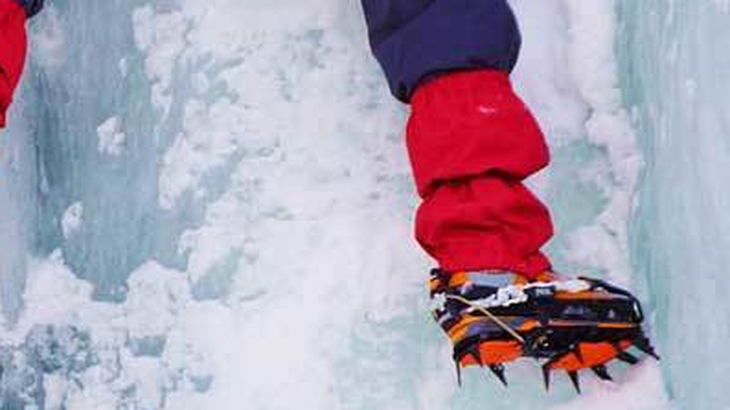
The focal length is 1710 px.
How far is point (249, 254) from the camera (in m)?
2.542
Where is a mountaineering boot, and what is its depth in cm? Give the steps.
Pixel: (537, 322)
Edges: (433, 309), (648, 339)
Span in pixels = √((648 - 433)² + (339 - 309)²) = 217 px
Real span ≈ 28.5 cm
Distance from the camera = focal length · real span / span in pixels = 1710 · 28.5 / 217 = 224.6 cm
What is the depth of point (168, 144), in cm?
259.8
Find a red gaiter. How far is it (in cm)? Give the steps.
Pixel: (477, 175)
Edges: (456, 72), (497, 269)
Span in pixels = √((497 - 456)² + (269 - 72)²) = 201 px
Real span ≈ 26.9 cm
Distance from the camera = focal length · real span / span in pixels = 1710 · 26.9 / 201 = 228.9 cm
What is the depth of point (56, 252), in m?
2.619
